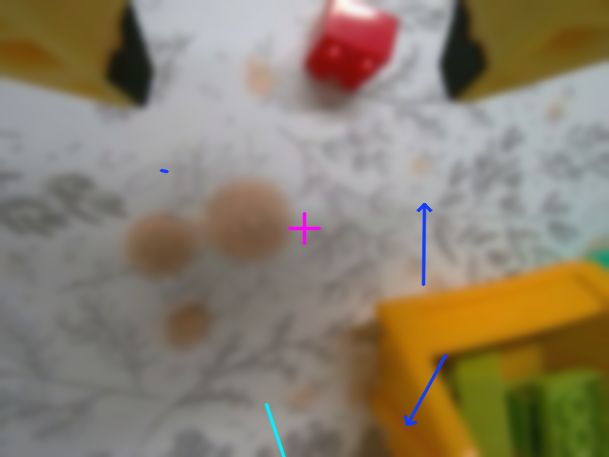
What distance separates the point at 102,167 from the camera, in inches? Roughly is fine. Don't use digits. Six inches.
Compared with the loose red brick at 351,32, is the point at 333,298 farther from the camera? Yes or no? Yes.
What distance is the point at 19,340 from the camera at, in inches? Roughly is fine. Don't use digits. Six inches.
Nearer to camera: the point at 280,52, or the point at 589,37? The point at 589,37.
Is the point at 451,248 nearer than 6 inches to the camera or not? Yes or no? No.
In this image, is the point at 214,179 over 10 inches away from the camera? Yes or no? No.
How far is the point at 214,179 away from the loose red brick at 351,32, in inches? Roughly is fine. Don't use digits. Three inches.
